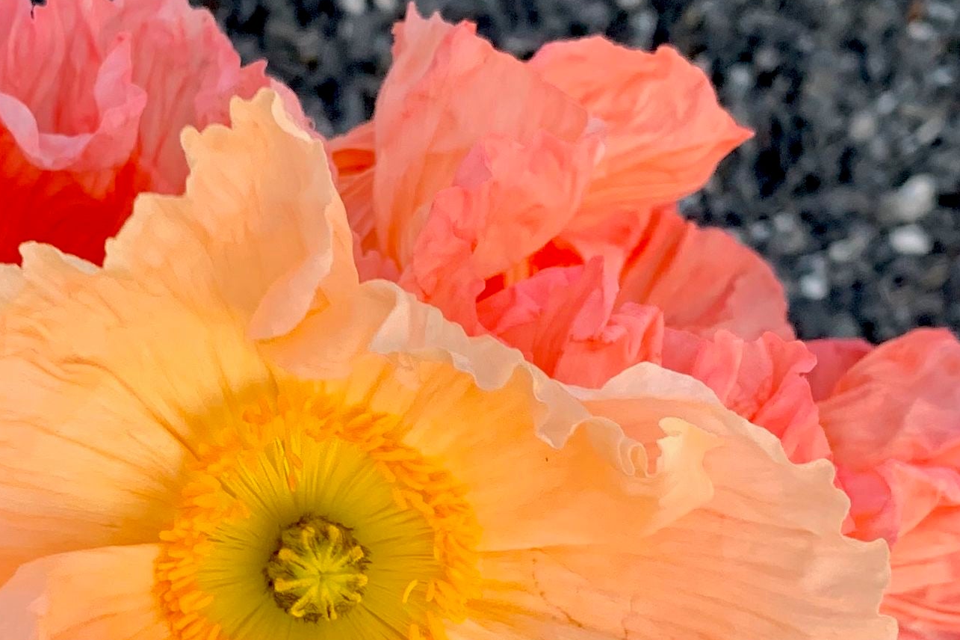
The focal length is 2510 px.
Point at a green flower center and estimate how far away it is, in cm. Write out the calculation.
Position in the image: (316, 569)
Endpoints: (313, 620), (320, 516)
Size in the image = sqrt((320 - 313)**2 + (620 - 516)**2) = 104 px
Physical size ~ 1.2 cm
Distance = focal length * physical size / size in the image = 2510 * 1.2 / 104 = 29.0 cm
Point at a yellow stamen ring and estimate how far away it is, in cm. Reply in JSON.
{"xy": [316, 557], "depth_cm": 30.2}
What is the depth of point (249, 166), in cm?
26.1
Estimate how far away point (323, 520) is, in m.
0.305
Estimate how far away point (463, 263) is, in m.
0.283
